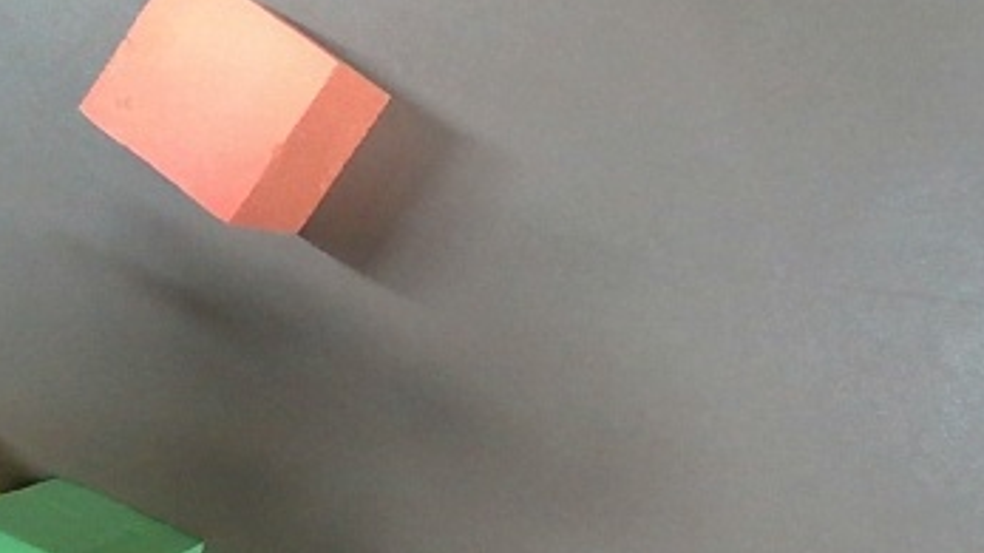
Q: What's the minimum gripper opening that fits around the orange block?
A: 3.1 inches
